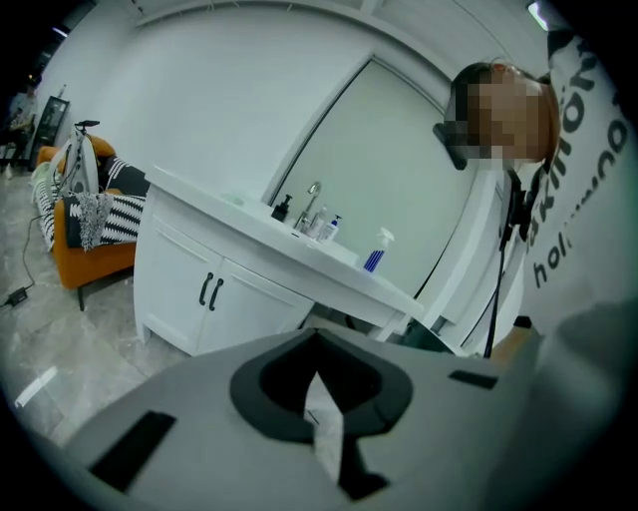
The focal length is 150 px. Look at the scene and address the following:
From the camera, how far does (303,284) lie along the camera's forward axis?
1.372 feet

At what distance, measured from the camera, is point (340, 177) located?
3.163ft

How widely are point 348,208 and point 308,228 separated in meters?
0.408

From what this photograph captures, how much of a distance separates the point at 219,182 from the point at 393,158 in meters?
1.202

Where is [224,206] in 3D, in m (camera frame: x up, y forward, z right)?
(0.117, 0.314, -0.221)

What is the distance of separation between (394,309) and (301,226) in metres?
0.567

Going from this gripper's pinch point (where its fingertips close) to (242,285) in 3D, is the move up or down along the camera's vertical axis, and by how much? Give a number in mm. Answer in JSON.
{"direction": "down", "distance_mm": 35}

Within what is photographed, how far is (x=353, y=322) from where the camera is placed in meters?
0.534

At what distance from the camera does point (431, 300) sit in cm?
115.2

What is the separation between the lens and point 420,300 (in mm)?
1258

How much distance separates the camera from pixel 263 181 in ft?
2.465

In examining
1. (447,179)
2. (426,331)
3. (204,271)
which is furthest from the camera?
(447,179)

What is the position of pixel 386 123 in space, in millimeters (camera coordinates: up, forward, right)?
(1028, 886, 530)

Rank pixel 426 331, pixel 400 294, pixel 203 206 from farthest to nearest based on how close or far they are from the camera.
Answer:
1. pixel 426 331
2. pixel 400 294
3. pixel 203 206

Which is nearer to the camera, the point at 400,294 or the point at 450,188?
the point at 400,294

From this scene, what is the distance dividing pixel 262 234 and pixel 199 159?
851 millimetres

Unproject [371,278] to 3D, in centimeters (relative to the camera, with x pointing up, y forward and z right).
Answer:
(-6.6, 40.5, 14.9)

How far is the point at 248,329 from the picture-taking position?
0.438 metres

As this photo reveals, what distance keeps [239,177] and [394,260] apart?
1.253m

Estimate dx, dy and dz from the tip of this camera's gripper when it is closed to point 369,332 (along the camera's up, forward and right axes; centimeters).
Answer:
(-24.4, 41.2, 18.8)

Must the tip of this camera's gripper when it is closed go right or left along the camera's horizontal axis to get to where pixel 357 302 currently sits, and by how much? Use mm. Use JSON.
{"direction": "right", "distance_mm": 115}

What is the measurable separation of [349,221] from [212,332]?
39.27 inches

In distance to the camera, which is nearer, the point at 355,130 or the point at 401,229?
the point at 355,130

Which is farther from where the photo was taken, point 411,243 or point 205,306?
point 411,243

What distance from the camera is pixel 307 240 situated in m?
0.738

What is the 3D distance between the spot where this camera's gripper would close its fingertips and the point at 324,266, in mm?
269

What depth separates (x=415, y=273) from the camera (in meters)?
1.231
